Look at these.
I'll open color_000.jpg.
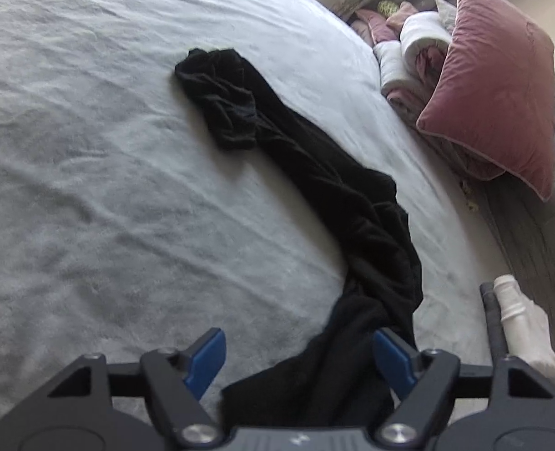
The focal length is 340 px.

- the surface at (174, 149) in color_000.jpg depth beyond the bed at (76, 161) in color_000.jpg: 6 centimeters
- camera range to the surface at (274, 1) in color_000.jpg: 73 centimeters
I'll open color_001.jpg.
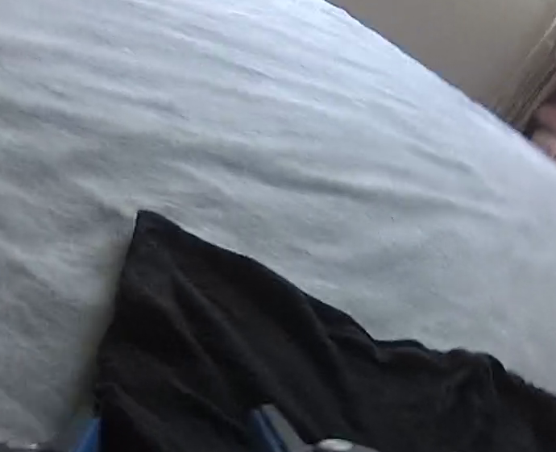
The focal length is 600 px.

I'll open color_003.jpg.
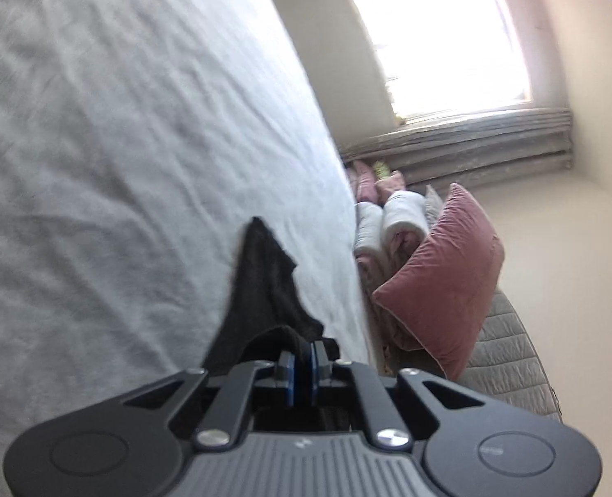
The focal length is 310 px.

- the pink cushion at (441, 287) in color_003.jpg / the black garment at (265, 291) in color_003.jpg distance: 72 centimeters
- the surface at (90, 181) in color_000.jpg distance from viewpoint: 18 centimeters
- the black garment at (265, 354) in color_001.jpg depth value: 20 centimeters
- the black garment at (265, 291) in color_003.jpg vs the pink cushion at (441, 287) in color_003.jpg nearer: The black garment
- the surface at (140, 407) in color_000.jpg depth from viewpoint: 14 centimeters
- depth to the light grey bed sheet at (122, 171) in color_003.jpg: 15 centimeters
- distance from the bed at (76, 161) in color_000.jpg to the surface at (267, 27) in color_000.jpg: 51 centimeters
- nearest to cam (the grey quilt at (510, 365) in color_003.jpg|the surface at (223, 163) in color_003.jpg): The surface at (223, 163) in color_003.jpg
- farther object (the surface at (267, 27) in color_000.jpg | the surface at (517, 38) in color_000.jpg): The surface at (517, 38) in color_000.jpg
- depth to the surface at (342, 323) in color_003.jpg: 56 centimeters
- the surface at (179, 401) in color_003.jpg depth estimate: 7 centimeters
